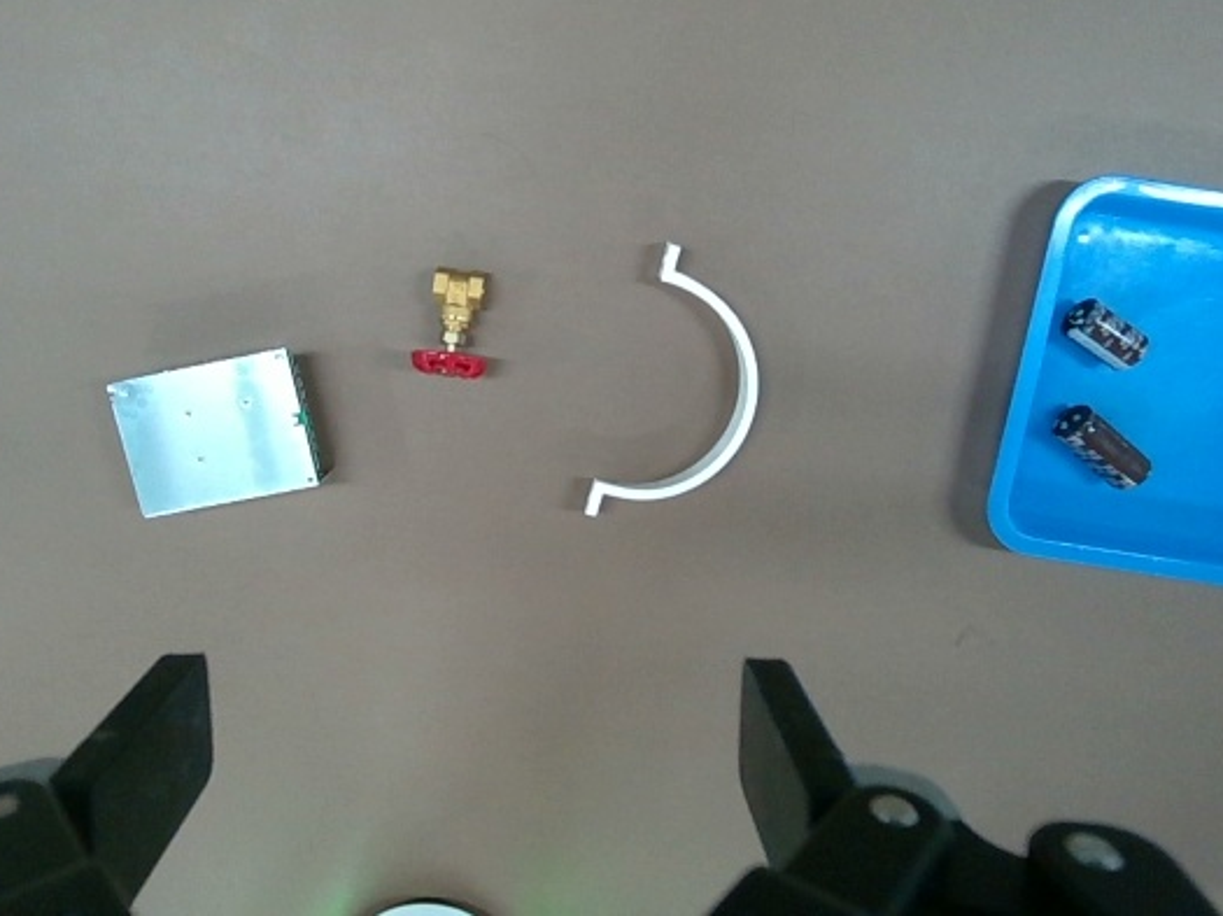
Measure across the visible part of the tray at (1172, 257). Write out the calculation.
Real size ≈ 26.1 cm
Edges: (1125, 566), (1184, 186)
Size in the image = √((1184 − 1125)² + (566 − 186)²) = 385 px
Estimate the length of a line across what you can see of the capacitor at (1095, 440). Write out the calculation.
Real size ≈ 6.7 cm
Edges: (1063, 411), (1140, 482)
Size in the image = √((1140 − 1063)² + (482 − 411)²) = 105 px
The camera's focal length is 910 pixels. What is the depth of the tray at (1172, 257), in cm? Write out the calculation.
Distance = focal length × real size ÷ size in the image = 910 × 26.1 ÷ 385 = 61.7 cm
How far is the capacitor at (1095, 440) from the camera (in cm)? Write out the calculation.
Distance = focal length × real size ÷ size in the image = 910 × 6.7 ÷ 105 = 58.1 cm
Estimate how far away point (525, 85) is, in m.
0.616
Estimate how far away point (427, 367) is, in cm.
61.4
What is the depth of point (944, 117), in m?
0.611
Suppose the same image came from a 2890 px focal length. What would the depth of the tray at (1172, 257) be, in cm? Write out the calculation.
Distance = focal length × real size ÷ size in the image = 2890 × 26.1 ÷ 385 = 195.9 cm
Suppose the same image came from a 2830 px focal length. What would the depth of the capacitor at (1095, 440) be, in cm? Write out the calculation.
Distance = focal length × real size ÷ size in the image = 2830 × 6.7 ÷ 105 = 180.6 cm
